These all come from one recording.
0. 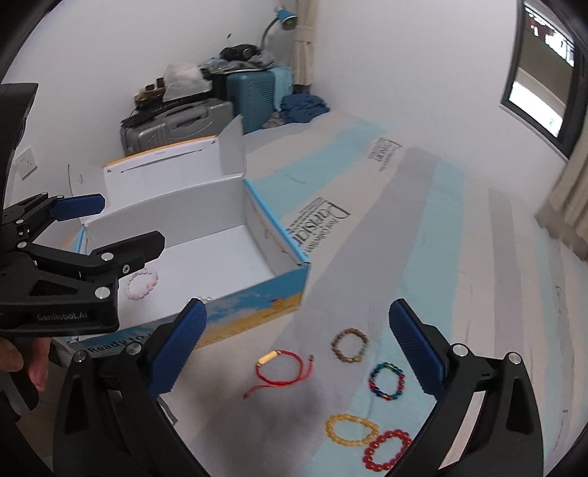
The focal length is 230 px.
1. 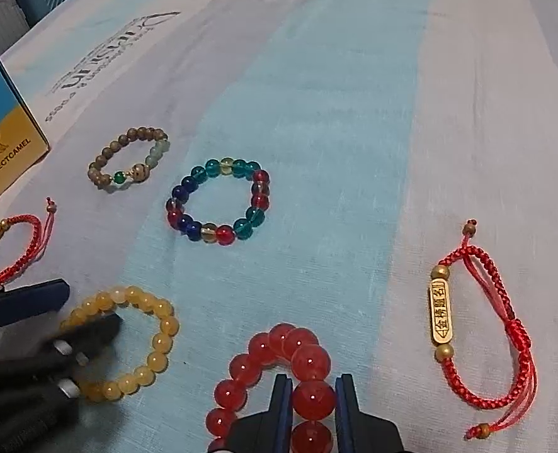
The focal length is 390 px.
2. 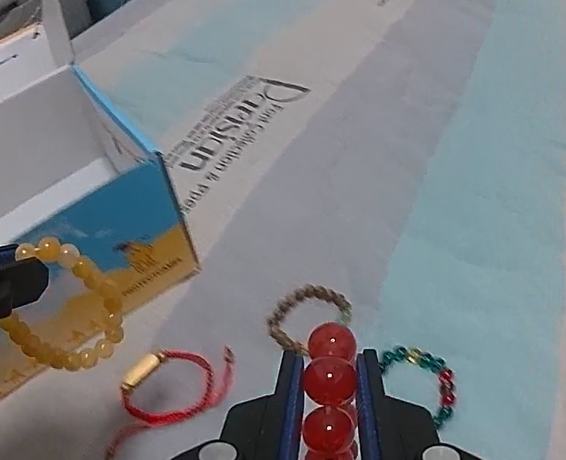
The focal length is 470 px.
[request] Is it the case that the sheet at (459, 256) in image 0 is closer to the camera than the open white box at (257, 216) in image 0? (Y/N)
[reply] N
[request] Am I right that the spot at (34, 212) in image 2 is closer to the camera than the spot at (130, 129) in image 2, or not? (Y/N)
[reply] N
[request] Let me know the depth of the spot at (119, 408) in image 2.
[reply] 30.8 cm
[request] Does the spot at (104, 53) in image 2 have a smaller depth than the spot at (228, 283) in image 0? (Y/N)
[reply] N
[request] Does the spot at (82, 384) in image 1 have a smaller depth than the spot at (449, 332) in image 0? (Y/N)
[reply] Y
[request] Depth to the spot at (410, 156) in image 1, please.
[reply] 22.6 cm
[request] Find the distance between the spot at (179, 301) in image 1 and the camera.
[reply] 19.1 cm
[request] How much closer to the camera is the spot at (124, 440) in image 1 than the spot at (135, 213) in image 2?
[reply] 16.1 cm
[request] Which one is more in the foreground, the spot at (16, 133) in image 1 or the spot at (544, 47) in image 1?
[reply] the spot at (16, 133) in image 1
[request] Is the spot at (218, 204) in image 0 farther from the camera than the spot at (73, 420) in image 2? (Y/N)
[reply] Y
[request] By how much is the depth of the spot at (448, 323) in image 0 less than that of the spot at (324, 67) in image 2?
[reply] 25.3 cm
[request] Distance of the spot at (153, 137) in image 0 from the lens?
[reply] 57.4 cm
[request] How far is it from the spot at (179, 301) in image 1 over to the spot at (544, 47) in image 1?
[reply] 45.0 cm
